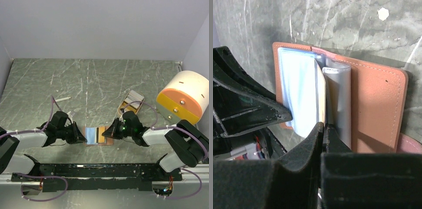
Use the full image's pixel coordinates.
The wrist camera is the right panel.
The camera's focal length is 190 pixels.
Measured in 3D, the distance from the leather cover at <376, 104> to the spot at <215, 36> is 637 millimeters.
The camera sees the spot at <340, 33> at a depth of 138 millimeters.
The distance separating the spot at <340, 33> and the spot at <357, 116> is roughly 63 millimeters.
